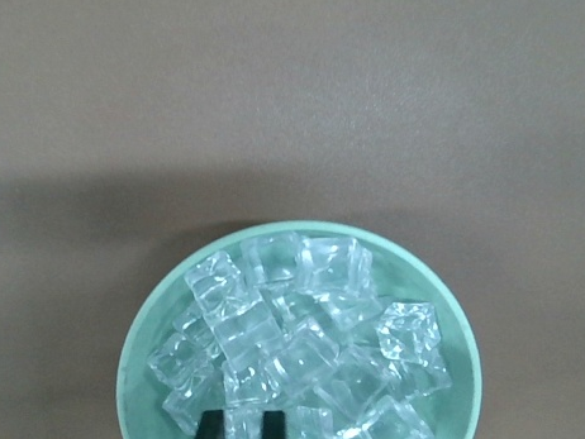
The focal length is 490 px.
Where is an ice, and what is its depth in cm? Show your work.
Pixel: (408, 333)
Endpoints: (377, 334), (440, 334)
Apparent span = 440 − 377 = 63 px
Actual span ≈ 2.3 cm
Distance = focal length × actual span ÷ apparent span = 490 × 2.3 ÷ 63 = 17.9 cm
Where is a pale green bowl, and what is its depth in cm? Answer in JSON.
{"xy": [152, 438], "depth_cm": 18.8}
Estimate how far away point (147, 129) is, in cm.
21.0
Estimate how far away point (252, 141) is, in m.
0.212
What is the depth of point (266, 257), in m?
0.184
